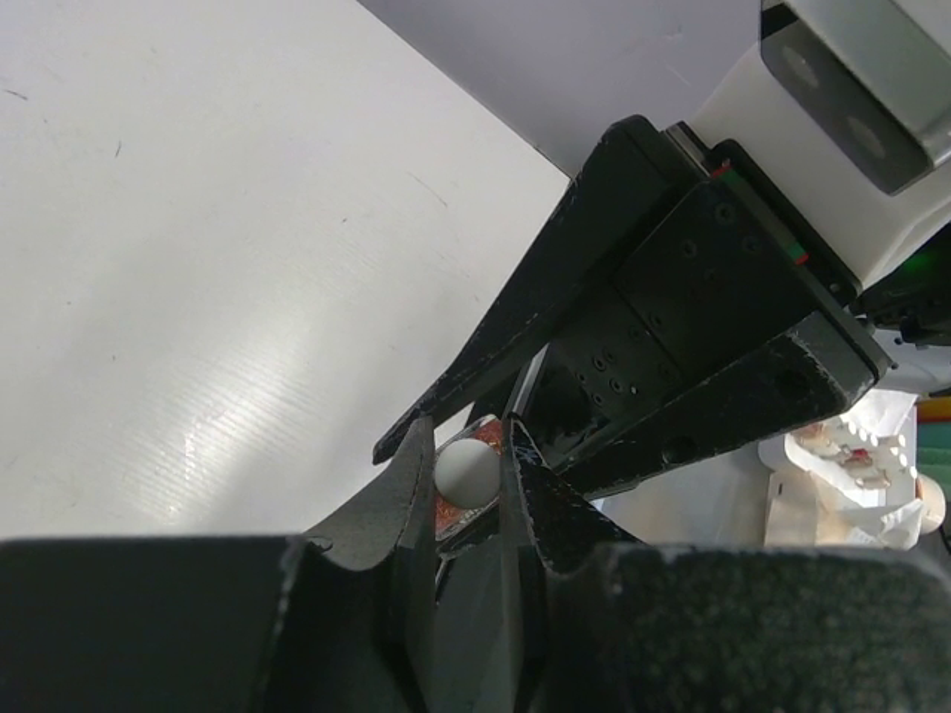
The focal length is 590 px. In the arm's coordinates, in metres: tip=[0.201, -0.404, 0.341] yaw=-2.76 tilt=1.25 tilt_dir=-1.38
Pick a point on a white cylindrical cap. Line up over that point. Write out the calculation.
White cylindrical cap: pixel (467, 464)
Where the gripper would land: (249, 509)
Offset right in the image ≈ -0.009 m, after correcting for the viewing angle (in raw pixels, the point is right of the landing spot)
Offset up in the image ≈ -0.011 m, after correcting for the viewing angle (in raw pixels, the point is above the landing spot)
Image right, in the arm's axes = (cos(yaw), sin(yaw)) = (cos(-2.76), sin(-2.76)) = (-0.928, -0.372)
Image up, in the arm's axes = (-sin(yaw), cos(yaw)) = (0.372, -0.928)
Move = offset right × image right + offset up × image up = -0.009 × (-0.928, -0.372) + (-0.011) × (0.372, -0.928) = (0.004, 0.014) m
Goal = tip + move = (0.201, -0.404) + (0.004, 0.014) = (0.205, -0.390) m
Length of the move = √(0.004² + 0.014²) = 0.015 m
Already lined up (within 0.02 m)? 0.015 < 0.02, so yes
